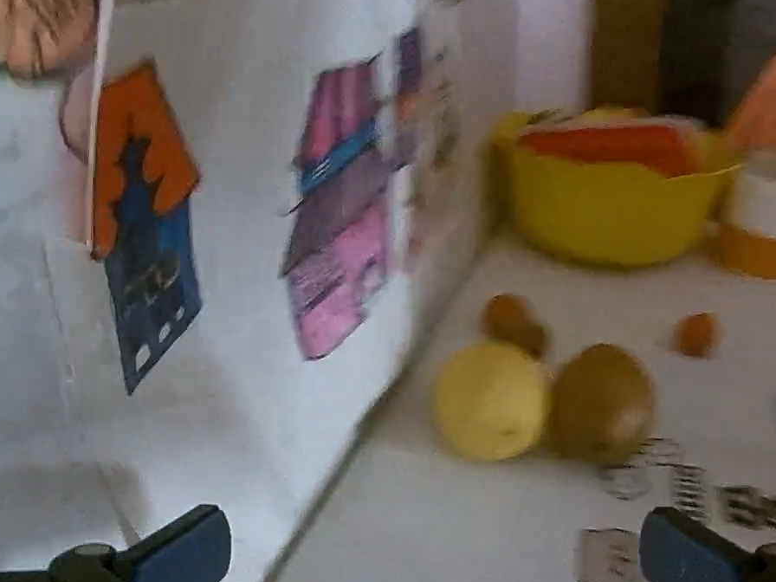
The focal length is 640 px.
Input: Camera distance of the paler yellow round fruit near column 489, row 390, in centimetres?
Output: 29.5
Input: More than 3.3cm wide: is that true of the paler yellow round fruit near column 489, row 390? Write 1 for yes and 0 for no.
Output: 1
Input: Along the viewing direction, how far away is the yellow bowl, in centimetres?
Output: 46.3
